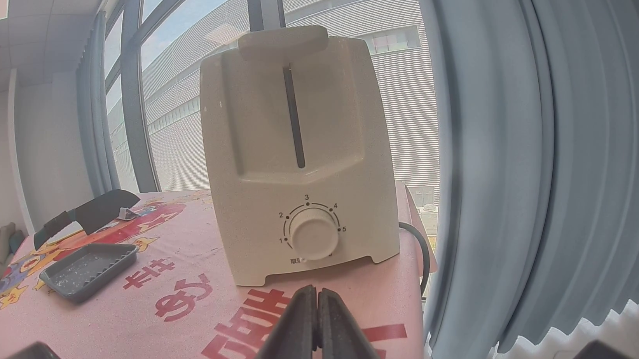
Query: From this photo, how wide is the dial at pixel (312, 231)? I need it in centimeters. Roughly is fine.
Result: 3 centimeters.
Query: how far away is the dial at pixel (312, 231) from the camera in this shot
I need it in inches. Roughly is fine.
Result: 5 inches.
